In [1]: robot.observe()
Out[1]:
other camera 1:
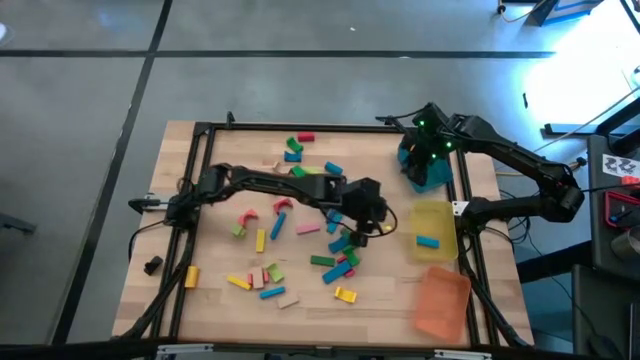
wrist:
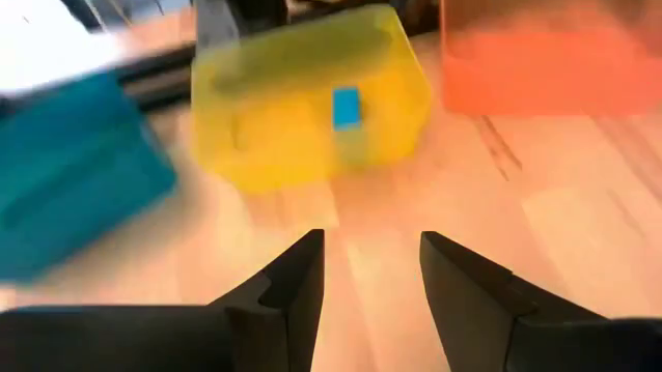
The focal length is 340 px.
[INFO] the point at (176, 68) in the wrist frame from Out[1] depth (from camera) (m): 0.375
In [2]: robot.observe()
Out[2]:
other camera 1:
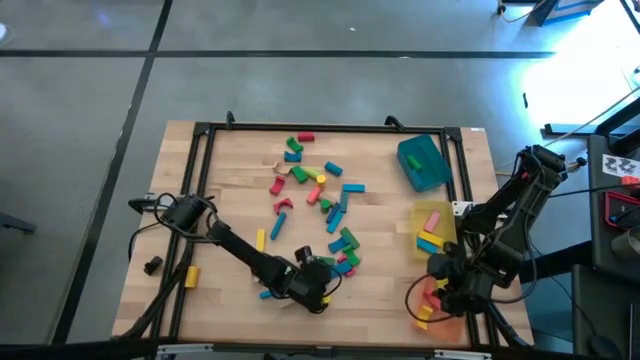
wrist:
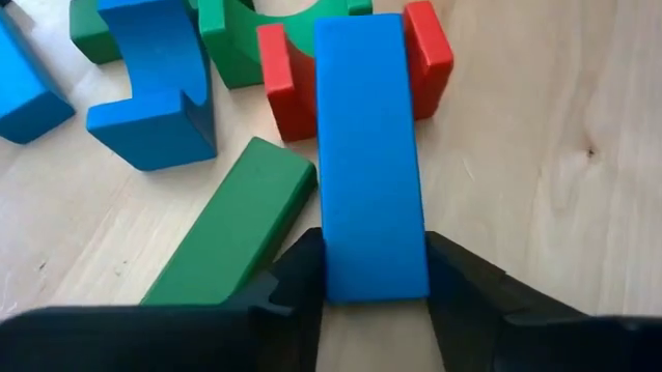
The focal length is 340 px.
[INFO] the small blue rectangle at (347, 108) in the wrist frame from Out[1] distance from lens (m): 0.305
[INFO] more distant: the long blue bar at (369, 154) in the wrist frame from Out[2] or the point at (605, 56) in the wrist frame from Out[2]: point at (605, 56) in the wrist frame from Out[2]
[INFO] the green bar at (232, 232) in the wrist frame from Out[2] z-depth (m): 0.102
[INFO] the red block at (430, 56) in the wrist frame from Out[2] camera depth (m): 0.103
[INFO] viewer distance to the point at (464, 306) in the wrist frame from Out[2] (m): 0.072
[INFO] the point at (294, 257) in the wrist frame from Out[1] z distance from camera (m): 0.083
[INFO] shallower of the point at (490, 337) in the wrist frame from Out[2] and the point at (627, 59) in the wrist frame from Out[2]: point at (490, 337) in the wrist frame from Out[2]
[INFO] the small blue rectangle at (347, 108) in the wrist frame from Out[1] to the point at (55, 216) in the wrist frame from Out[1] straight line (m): 0.249
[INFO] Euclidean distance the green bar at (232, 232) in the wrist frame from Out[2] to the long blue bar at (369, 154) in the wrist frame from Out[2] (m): 0.047
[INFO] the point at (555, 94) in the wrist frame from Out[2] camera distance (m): 0.135
